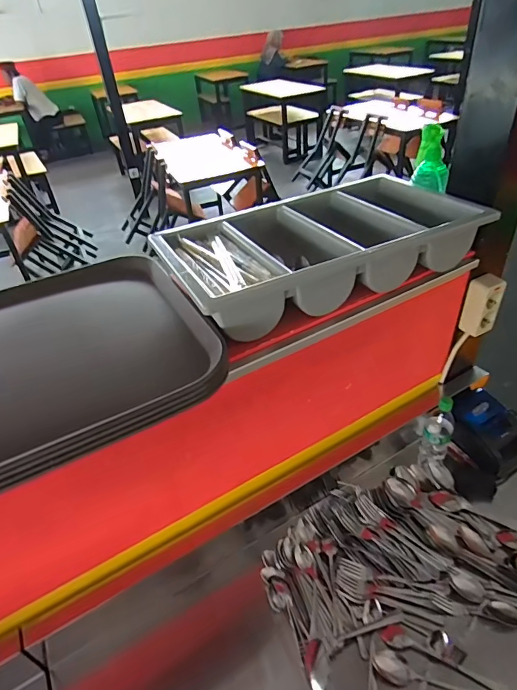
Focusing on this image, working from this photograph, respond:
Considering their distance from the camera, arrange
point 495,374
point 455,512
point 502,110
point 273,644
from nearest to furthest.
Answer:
point 502,110 → point 273,644 → point 455,512 → point 495,374

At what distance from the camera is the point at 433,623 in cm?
66.2

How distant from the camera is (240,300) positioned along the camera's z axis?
21.88 inches

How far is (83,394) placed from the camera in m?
0.865

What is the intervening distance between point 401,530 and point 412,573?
0.235ft

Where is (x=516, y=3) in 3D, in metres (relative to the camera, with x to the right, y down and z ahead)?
(0.347, -0.460, 0.566)

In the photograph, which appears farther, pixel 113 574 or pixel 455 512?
pixel 455 512

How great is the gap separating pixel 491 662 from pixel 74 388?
2.806 feet

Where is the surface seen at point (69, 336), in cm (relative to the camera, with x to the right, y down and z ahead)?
(-37.7, -1.6, 84.0)

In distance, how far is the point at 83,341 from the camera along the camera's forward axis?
0.855m

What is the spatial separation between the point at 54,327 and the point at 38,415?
173 millimetres

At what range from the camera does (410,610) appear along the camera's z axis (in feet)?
2.239

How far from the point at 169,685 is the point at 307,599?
10.46 inches

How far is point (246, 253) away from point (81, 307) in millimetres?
390

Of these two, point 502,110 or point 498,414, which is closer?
point 502,110

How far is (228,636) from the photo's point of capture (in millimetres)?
746

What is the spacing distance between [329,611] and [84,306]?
708 millimetres

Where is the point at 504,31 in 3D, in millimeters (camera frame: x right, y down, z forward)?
(346, -441, 592)

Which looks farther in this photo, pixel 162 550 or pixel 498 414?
pixel 498 414

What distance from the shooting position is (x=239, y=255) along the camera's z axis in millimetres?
651

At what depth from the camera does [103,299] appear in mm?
856

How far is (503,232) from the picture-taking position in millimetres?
767

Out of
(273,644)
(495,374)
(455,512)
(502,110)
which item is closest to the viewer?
(502,110)
